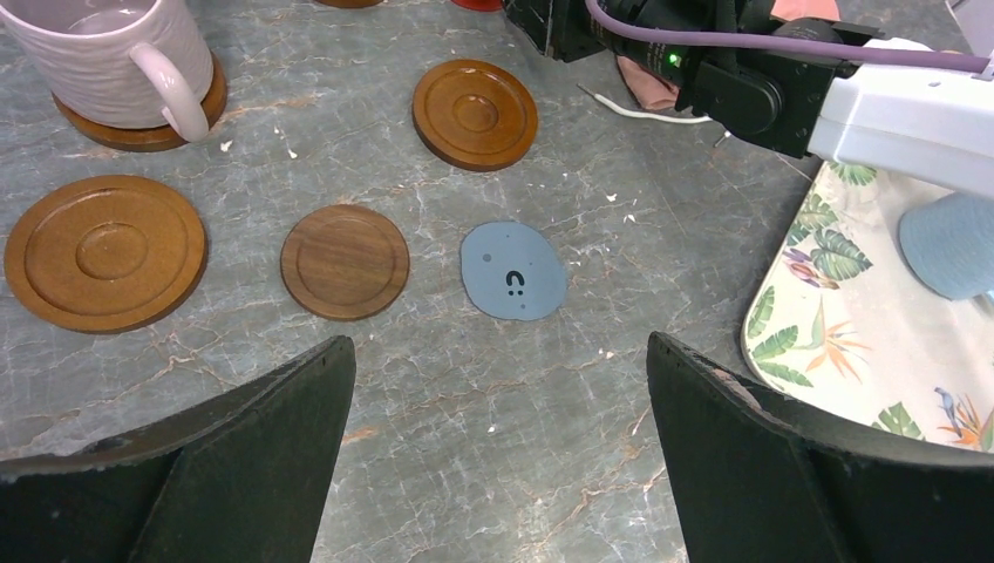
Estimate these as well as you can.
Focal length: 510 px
<question>How wide is the rimmed brown disc near 475,113, so I know how far to open the claw, in centimetres? Use a full sentence.</question>
<answer>Side to side, the width of the rimmed brown disc near 475,113 is about 10.9 cm.</answer>
<question>Let's figure out how wide the smaller brown disc near 345,260 is. Answer in centimetres. Use a full sentence.</question>
<answer>The smaller brown disc near 345,260 is roughly 8.9 cm across.</answer>
<question>In terms of depth, which comes first from the camera: the lilac mug or the rimmed brown disc near 475,113? Use a full sentence.</question>
<answer>Depth-wise, of the lilac mug and the rimmed brown disc near 475,113, the nearer is the lilac mug.</answer>
<question>What's the range from the camera to the blue coaster, in centimetres? Use a full sentence.</question>
<answer>The depth of the blue coaster is 40.1 cm.</answer>
<question>Please tell me the depth of the large brown disc near 106,250 as seen from the camera. Answer in centimetres. Use a full sentence.</question>
<answer>The depth of the large brown disc near 106,250 is 32.7 cm.</answer>
